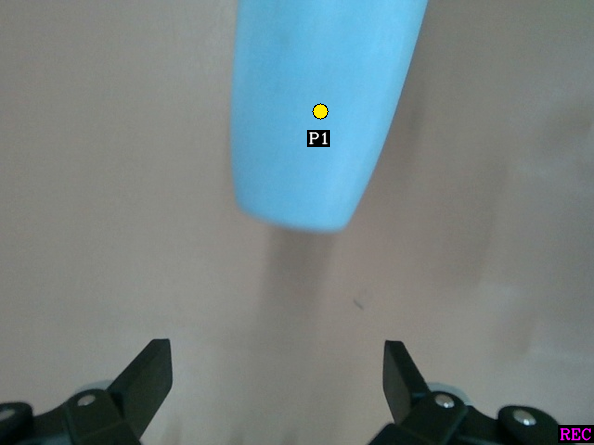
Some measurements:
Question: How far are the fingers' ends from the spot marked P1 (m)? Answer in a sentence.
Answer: Right now, the spot marked P1 is 0.125 metres from the gripper tips.

